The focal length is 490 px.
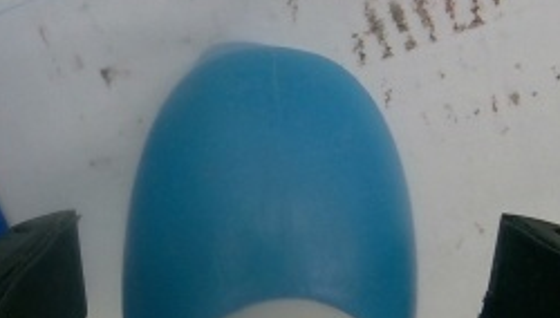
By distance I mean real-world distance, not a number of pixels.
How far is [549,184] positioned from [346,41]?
133 mm

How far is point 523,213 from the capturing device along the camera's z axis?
26.9 centimetres

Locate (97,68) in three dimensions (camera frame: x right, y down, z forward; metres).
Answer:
(-0.084, -0.042, 0.221)

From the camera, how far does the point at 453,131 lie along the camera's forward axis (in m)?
0.25

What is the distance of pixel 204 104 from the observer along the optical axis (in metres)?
0.08

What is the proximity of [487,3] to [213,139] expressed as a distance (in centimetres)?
20.9

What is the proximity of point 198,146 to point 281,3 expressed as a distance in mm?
164

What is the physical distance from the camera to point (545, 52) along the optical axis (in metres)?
0.25

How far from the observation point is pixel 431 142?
0.826 feet

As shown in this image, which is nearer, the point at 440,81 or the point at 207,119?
the point at 207,119

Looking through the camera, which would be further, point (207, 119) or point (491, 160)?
point (491, 160)

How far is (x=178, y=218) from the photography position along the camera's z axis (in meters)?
0.08

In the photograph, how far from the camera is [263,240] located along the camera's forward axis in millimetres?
61

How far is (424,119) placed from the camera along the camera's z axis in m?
0.25

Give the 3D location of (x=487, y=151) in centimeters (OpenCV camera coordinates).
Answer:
(10.4, -0.3, 25.7)

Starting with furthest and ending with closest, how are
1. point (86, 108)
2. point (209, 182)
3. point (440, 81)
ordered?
point (440, 81), point (86, 108), point (209, 182)

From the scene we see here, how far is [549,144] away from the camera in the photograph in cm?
26.0

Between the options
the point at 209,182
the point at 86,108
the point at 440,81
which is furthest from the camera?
the point at 440,81

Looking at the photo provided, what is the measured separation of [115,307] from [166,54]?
5.27 inches

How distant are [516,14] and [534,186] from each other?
88 mm

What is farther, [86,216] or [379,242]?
[86,216]

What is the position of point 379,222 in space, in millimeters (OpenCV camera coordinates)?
(16, 10, 79)

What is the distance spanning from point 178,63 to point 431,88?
4.79 inches
